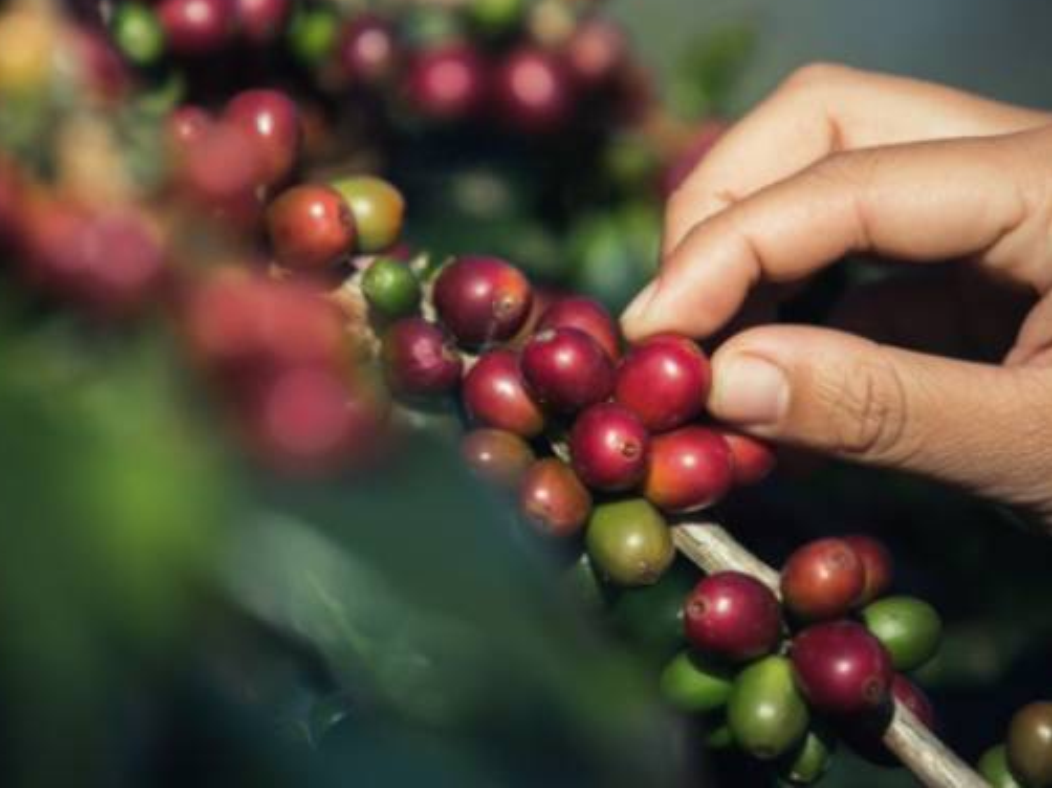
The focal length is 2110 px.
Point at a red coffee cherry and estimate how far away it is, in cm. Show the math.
Position in the image: (732, 617)
Edges: (684, 604), (782, 629)
Apparent size = sqrt((782 - 684)^2 + (629 - 604)^2) = 101 px
Real size: about 1.5 cm
Depth = focal length * real size / apparent size = 2110 * 1.5 / 101 = 31.3 cm
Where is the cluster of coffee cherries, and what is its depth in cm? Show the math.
Position in the image: (573, 411)
Edges: (422, 307), (707, 508)
Apparent size = sqrt((707 - 422)^2 + (508 - 307)^2) = 349 px
Real size: about 5.3 cm
Depth = focal length * real size / apparent size = 2110 * 5.3 / 349 = 32.0 cm
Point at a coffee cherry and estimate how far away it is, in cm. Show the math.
Position in the image: (768, 709)
Edges: (765, 657), (768, 757)
Apparent size = sqrt((768 - 765)^2 + (757 - 657)^2) = 100 px
Real size: about 1.5 cm
Depth = focal length * real size / apparent size = 2110 * 1.5 / 100 = 31.6 cm
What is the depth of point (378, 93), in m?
0.362
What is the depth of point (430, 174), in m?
0.369
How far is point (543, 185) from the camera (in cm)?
38.0
